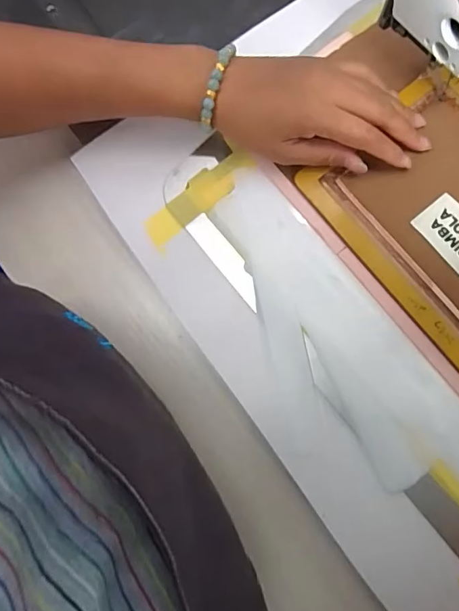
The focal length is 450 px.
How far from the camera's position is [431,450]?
0.956ft

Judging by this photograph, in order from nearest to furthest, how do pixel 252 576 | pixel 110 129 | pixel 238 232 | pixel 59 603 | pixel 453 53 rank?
pixel 59 603, pixel 453 53, pixel 252 576, pixel 238 232, pixel 110 129

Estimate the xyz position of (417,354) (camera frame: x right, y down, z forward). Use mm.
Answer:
(139, 35, 303)

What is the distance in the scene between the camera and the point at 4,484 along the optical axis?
0.762 feet

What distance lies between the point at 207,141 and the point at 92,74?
0.311 feet

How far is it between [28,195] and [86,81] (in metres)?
0.12

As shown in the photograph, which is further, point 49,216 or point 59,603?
point 49,216

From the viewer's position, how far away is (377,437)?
30.2cm

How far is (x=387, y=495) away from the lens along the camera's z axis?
301 millimetres

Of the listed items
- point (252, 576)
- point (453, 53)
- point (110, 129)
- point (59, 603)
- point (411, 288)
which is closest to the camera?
point (59, 603)

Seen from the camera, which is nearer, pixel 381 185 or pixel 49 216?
pixel 381 185

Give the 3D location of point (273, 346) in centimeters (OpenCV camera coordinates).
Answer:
(3.9, 2.9, 33.4)

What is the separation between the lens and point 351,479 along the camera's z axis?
308mm

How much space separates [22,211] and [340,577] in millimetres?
371

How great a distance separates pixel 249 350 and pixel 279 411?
49mm

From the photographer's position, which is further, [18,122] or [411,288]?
[18,122]

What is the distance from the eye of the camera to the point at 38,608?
8.07 inches

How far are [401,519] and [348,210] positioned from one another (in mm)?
225

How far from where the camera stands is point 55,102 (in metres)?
0.35

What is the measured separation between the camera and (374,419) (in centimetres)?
30.4

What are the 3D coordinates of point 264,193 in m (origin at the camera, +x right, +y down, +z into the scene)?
(0.034, -0.089, 0.353)

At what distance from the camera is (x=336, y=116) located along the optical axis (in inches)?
11.35

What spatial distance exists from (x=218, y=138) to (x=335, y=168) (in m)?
0.11
